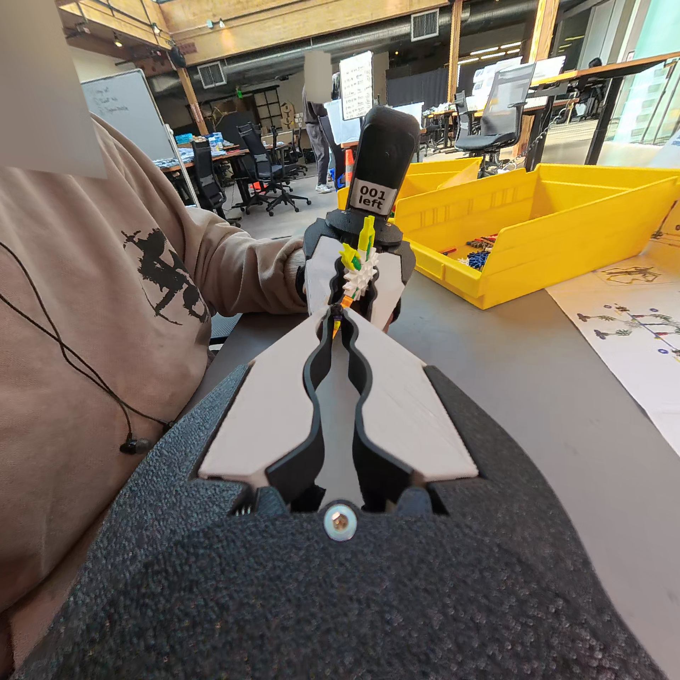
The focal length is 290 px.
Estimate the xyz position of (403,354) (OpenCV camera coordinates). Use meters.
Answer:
(0.023, 0.005, 0.102)

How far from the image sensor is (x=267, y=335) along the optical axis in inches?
15.15

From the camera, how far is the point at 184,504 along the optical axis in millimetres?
58

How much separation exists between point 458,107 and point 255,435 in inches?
199.89

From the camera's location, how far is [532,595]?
0.043 meters

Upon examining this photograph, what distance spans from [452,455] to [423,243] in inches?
18.77

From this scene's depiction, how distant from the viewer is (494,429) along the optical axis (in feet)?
0.244

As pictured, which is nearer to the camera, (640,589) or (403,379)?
(403,379)

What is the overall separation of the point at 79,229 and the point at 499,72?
450.7 centimetres

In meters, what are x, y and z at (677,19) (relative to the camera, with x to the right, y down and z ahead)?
(4.118, -3.911, 3.479)

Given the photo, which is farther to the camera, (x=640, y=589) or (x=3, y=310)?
(x=3, y=310)

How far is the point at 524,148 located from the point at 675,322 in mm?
4963

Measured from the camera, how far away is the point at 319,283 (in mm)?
196

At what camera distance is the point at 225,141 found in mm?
4203

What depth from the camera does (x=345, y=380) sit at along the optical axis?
0.963 ft

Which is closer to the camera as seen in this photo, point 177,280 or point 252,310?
point 177,280

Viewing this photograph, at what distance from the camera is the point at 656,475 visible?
0.182 meters

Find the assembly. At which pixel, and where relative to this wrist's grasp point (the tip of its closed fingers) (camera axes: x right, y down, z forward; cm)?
[358, 274], offset (1.1, -2.5, 1.7)
